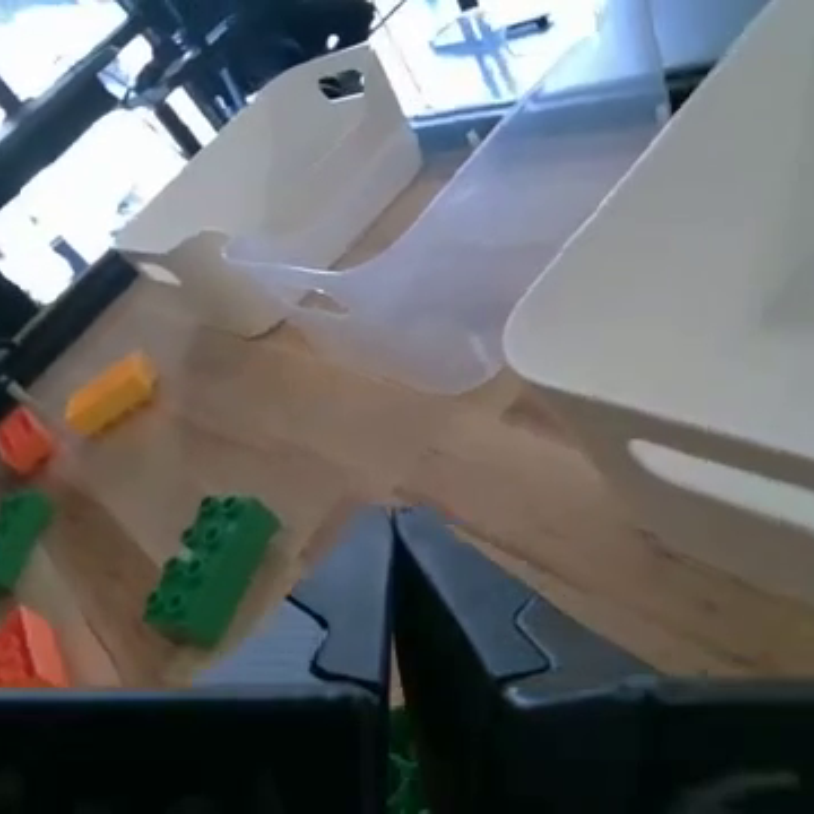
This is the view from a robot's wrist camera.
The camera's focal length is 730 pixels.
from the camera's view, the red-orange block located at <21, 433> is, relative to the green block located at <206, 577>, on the left.
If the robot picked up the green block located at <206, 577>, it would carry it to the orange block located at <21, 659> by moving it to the left in the frame.
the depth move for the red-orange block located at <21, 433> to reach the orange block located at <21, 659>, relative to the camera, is closer
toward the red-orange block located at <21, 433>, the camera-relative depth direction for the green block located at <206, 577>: farther
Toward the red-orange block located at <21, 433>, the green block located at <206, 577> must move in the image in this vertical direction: up.
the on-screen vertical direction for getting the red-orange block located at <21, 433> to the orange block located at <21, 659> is down
